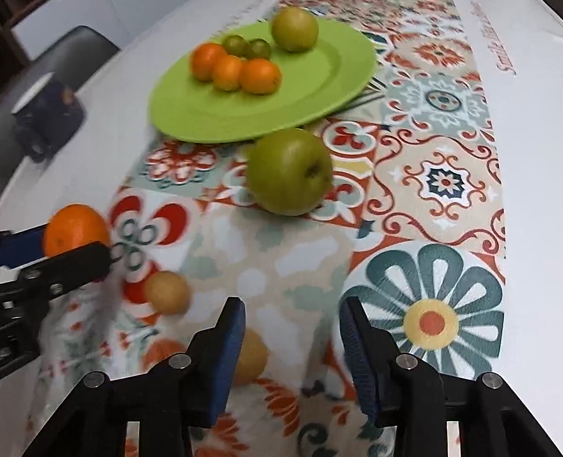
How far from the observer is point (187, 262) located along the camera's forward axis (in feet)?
0.586

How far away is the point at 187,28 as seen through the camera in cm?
41.3

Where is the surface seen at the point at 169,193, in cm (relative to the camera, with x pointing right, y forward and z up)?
(-8.4, 21.2, 2.6)

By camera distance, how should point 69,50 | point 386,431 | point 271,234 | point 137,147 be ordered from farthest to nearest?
point 69,50
point 137,147
point 271,234
point 386,431

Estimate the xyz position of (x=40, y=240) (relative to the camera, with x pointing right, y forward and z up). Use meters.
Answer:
(-0.141, 0.133, -0.007)

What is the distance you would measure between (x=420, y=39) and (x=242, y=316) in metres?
0.339

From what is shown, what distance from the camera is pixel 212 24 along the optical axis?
39.2cm

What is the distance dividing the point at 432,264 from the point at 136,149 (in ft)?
0.854

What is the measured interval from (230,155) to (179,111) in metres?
0.076

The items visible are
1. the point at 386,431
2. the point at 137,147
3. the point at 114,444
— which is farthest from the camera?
the point at 137,147

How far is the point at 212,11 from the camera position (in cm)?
43.6

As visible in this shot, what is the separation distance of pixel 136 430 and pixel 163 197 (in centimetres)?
16.1

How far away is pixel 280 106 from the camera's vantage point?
225 millimetres

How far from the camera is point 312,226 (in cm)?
17.3

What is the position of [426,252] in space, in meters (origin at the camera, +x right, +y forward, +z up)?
(0.079, 0.150, -0.013)

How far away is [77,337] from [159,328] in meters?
0.076

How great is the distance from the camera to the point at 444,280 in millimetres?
140

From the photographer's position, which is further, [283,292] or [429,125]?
[429,125]

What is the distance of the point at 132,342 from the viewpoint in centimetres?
15.9

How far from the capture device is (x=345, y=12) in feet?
1.069

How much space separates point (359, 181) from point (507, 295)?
0.376 feet

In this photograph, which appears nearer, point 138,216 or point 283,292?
point 283,292

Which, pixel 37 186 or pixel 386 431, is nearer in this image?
pixel 386 431
